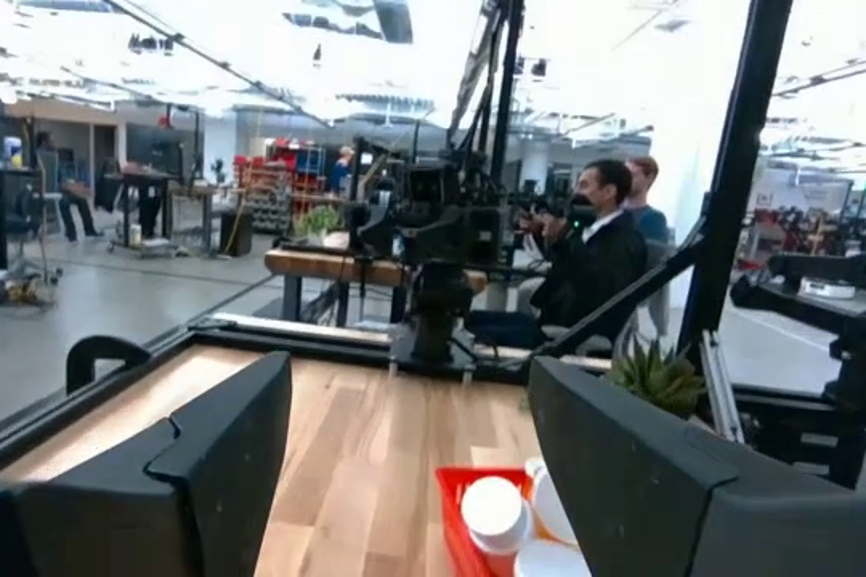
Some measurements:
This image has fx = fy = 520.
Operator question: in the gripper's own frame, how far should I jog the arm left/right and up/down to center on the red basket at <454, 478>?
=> Right 54 mm; down 215 mm
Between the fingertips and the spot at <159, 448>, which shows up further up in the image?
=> The fingertips
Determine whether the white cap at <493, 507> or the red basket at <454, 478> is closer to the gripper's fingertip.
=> The white cap
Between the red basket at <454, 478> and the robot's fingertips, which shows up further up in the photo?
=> The robot's fingertips
